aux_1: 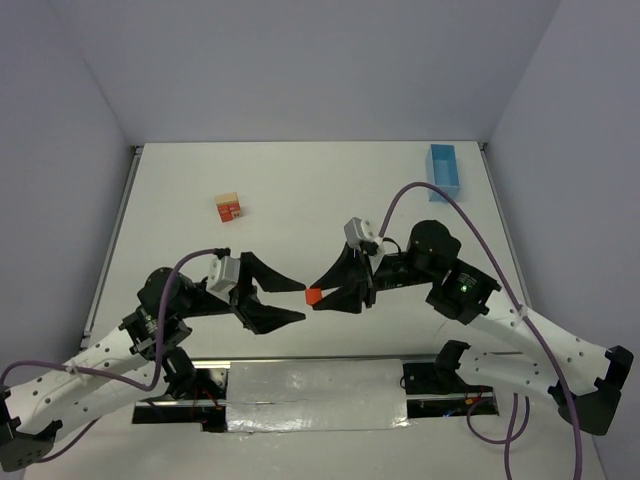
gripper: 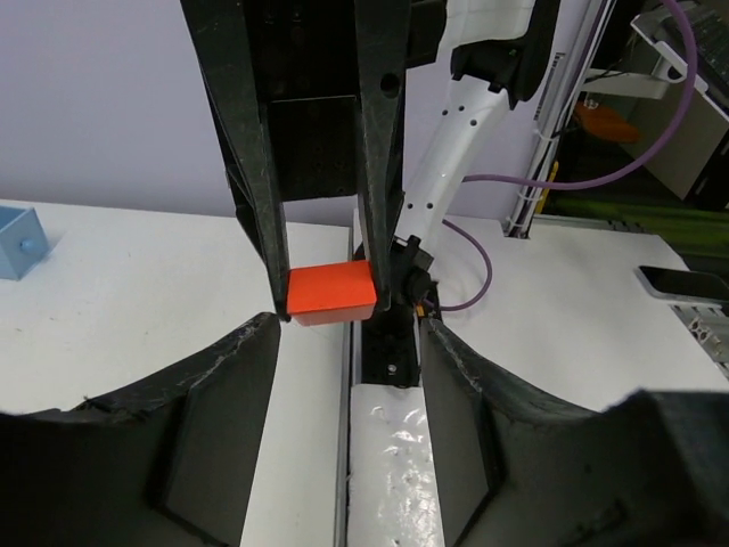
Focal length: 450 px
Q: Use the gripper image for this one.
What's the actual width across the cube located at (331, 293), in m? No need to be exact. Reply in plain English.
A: For the cube located at (331, 293), the width is 0.02 metres.
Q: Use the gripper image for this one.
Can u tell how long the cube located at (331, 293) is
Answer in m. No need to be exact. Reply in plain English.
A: Physically, the cube located at (331, 293) is about 0.03 metres in length.
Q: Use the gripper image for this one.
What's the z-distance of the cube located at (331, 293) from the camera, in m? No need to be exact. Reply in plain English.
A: The cube located at (331, 293) is at a depth of 0.15 metres.
